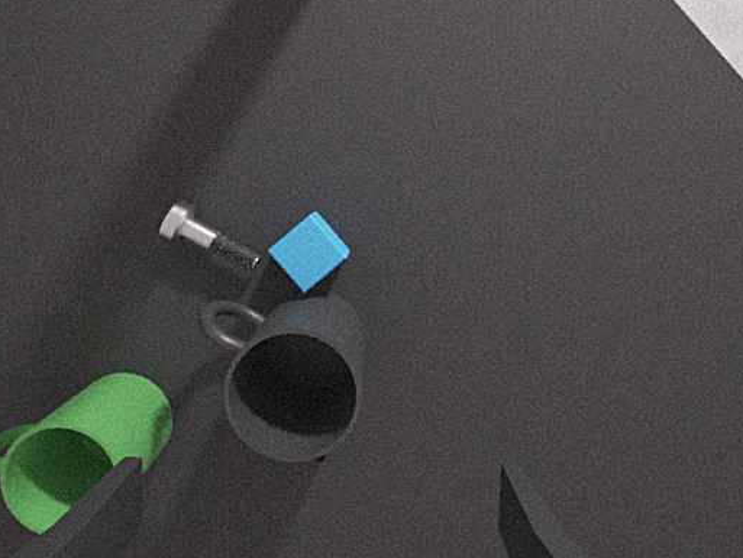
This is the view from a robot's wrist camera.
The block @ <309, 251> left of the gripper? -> yes
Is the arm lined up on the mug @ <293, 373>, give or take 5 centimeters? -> no
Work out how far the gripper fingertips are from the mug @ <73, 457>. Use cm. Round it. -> 34
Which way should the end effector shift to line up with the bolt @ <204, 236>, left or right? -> left
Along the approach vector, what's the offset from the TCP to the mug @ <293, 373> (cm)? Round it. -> 26
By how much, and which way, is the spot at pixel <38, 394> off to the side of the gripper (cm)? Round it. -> left: 24
